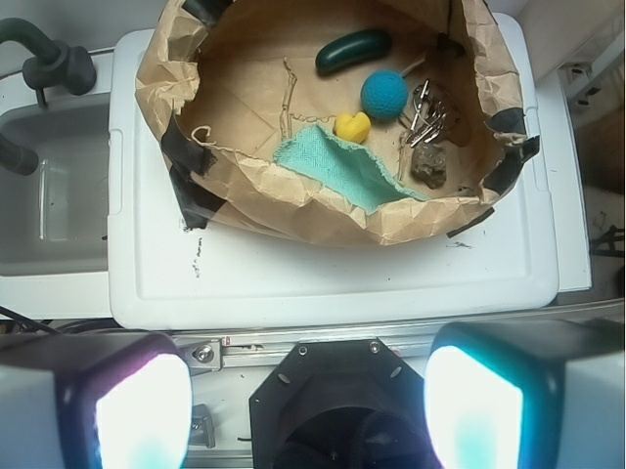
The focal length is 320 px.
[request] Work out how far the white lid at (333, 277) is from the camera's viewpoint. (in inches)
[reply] The depth is 11.3 in.
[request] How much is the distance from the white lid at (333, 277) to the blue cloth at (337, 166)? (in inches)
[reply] ~4.0 in
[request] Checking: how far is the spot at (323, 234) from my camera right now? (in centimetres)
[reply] Estimated at 19.6 cm.
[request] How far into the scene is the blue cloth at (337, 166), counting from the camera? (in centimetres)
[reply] I'd say 29.5 cm.
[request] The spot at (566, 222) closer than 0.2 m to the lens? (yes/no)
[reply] no
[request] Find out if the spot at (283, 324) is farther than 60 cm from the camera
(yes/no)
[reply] no
